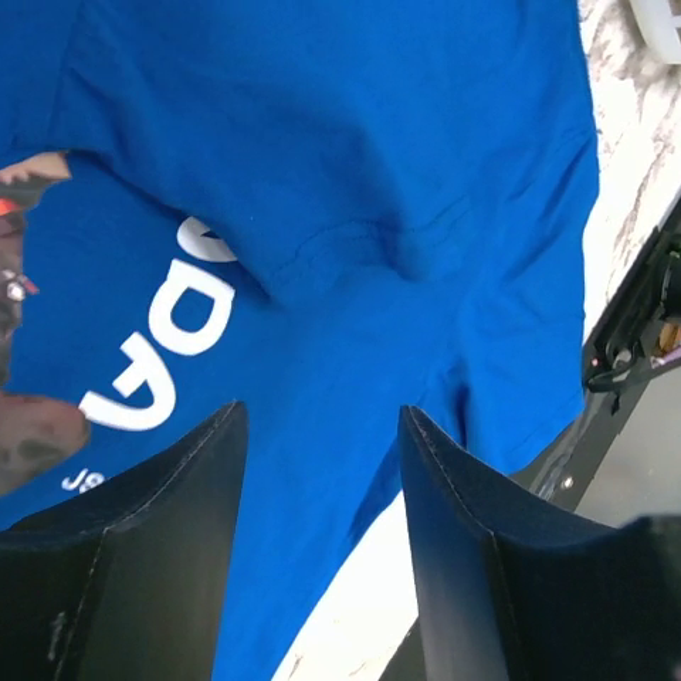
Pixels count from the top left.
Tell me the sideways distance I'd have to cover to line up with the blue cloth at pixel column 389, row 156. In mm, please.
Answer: Roughly 21 mm to the right for the blue cloth.
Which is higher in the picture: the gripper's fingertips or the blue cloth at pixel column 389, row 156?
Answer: The blue cloth at pixel column 389, row 156 is higher in the picture.
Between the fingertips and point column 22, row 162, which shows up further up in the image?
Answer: Point column 22, row 162 is further up in the image.
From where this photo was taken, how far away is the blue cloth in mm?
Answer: Roughly 183 mm from the viewpoint.
